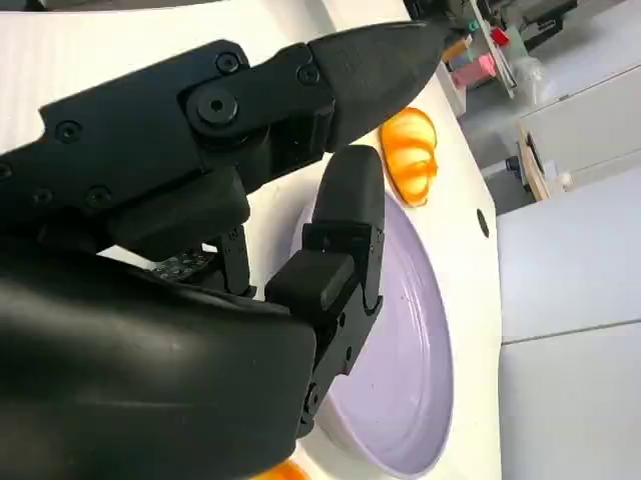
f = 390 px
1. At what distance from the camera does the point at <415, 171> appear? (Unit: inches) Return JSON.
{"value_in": 16.8}
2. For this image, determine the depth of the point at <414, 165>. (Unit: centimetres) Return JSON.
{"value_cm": 42.5}
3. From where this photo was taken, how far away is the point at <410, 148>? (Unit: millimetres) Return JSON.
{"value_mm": 422}
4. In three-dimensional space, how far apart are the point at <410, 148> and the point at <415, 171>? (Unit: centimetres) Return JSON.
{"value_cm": 2.5}
